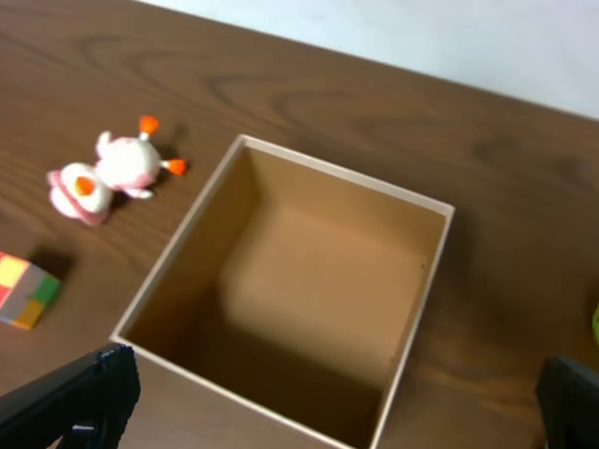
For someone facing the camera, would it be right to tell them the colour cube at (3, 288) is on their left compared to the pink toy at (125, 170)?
No

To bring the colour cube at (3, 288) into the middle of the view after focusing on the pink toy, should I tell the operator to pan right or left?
Left

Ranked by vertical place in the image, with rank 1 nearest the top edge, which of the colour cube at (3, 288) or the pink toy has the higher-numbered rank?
The colour cube

